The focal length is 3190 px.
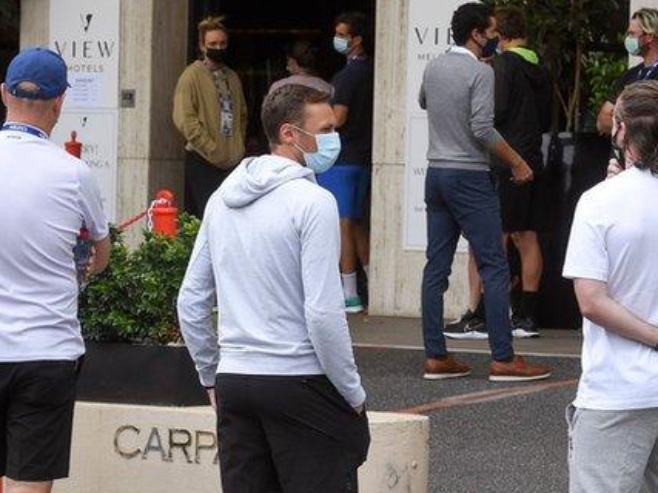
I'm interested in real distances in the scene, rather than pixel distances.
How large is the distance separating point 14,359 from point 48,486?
45 centimetres

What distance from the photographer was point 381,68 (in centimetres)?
2108

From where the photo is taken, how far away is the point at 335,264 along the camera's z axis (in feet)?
30.5

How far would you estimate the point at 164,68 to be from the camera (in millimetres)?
22550

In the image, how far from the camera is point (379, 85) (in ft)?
69.1

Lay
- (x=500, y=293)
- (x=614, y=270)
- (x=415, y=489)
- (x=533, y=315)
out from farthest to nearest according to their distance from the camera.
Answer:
(x=533, y=315), (x=500, y=293), (x=415, y=489), (x=614, y=270)

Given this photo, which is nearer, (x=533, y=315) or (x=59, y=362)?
(x=59, y=362)

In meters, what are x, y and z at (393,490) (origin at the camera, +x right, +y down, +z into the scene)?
(0.25, 0.93, 12.16)

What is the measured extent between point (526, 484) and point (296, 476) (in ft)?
13.5

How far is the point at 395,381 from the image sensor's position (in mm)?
17187

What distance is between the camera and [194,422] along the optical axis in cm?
1254

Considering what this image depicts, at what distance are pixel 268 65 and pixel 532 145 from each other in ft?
21.5

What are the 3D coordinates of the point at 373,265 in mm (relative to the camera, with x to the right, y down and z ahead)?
(297, 128, 21223)

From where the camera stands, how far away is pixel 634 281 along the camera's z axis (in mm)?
9254

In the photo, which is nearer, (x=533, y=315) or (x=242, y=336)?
(x=242, y=336)

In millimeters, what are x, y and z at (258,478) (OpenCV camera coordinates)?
(-210, 688, 9478)

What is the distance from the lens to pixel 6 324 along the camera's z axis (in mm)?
9791

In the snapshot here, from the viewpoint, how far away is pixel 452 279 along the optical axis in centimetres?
2063

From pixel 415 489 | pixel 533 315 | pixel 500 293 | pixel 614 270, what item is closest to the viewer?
pixel 614 270

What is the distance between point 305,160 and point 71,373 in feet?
3.37

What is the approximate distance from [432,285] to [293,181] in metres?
7.57

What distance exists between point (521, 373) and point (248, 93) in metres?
8.71

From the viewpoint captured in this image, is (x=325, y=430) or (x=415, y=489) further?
(x=415, y=489)
